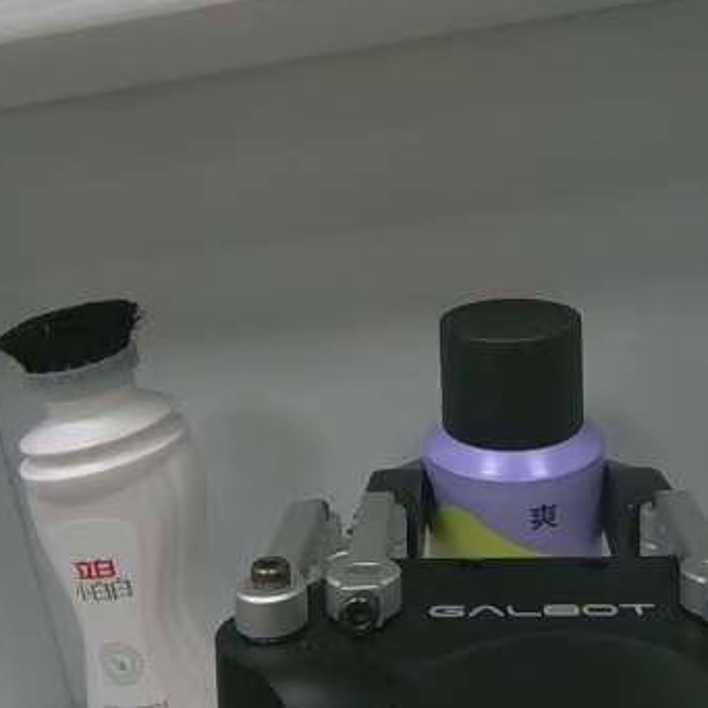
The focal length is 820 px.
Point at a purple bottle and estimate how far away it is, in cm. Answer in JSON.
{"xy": [515, 486], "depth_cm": 18.8}
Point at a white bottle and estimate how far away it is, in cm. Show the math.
Pixel: (113, 549)
Edge pixels: (53, 567), (202, 533)
Size in pixels = √((202 − 53)² + (567 − 533)²) = 153 px
Real size ≈ 3.5 cm
Depth = focal length × real size ÷ size in pixels = 820 × 3.5 ÷ 153 = 18.8 cm
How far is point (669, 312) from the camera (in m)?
0.25
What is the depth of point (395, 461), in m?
0.27
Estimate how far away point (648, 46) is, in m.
0.23
